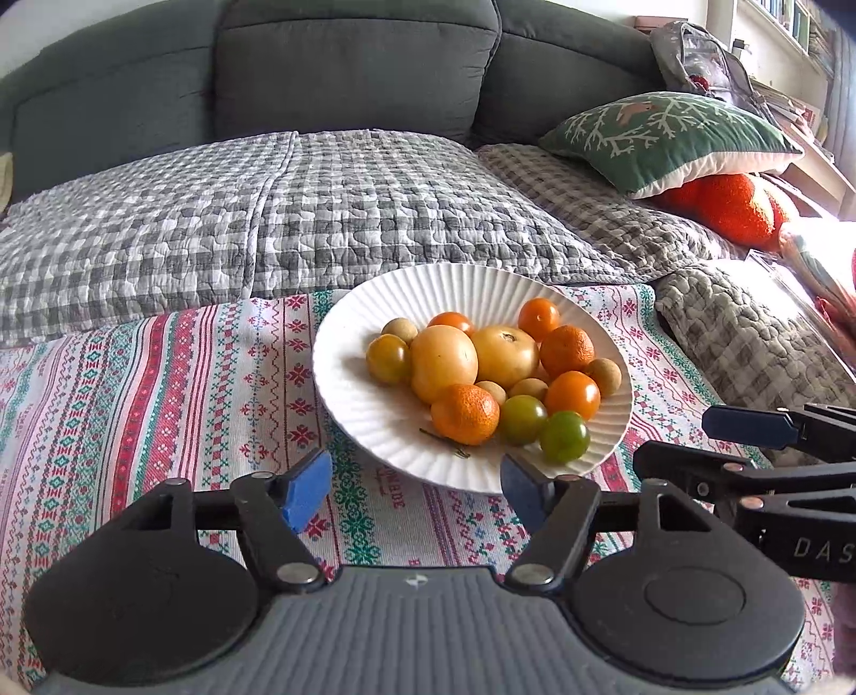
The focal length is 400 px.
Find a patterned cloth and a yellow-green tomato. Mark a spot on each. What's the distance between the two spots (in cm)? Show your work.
Patterned cloth: at (161, 401), depth ~ 24.7 cm
Yellow-green tomato: at (388, 360), depth ~ 24.2 cm
Gap in the image plane ~ 17.1 cm
Depth gap = 24.7 - 24.2 = 0.5 cm
Total distance = sqrt(gap in the image plane**2 + depth gap**2) = sqrt(17.1**2 + 0.5**2) = 17.1 cm
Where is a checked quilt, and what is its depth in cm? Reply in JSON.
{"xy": [268, 214], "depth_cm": 34.9}
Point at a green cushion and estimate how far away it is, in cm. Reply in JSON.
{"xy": [669, 139], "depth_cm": 39.0}
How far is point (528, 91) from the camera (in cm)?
68.1
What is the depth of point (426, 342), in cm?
24.0
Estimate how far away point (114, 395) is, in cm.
23.9
